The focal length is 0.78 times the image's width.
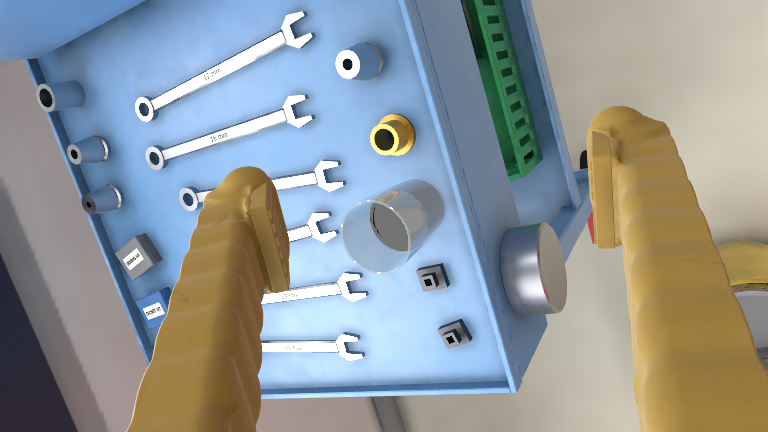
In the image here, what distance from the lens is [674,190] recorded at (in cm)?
15.5

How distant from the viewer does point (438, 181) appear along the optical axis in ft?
1.793

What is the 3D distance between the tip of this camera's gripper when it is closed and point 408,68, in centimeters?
31.7

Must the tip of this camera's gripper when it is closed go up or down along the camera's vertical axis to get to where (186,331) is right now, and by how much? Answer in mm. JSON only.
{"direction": "down", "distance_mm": 36}

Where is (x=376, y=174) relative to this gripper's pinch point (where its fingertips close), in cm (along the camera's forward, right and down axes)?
(34.0, -2.5, -2.9)

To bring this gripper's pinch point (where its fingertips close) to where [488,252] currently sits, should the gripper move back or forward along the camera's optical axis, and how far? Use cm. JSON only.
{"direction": "forward", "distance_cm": 32.5}

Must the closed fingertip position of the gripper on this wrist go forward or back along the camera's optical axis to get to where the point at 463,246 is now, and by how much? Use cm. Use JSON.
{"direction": "forward", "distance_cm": 32.2}

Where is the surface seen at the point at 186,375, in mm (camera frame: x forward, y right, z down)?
(117, -38, 31)

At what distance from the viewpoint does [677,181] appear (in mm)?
161

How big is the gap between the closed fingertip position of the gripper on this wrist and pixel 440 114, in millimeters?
297

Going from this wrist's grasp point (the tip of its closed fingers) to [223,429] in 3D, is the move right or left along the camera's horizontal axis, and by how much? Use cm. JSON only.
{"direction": "left", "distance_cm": 4.6}

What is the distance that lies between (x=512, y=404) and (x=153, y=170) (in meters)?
1.152

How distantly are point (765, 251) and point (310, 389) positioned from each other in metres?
0.909

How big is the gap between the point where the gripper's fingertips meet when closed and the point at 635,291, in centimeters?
11.8

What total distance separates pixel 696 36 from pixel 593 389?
0.807 metres

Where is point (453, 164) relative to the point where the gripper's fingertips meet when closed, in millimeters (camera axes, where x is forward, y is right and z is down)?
(291, 43, -34)

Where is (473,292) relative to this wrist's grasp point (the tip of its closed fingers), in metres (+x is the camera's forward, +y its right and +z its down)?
(0.332, 0.066, 0.082)

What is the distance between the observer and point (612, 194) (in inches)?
7.42

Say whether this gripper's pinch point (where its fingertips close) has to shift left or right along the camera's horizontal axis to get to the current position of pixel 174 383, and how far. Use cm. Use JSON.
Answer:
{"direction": "left", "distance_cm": 5.8}

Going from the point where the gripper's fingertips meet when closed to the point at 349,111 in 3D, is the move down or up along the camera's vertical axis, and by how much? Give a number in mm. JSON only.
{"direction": "up", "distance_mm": 88}
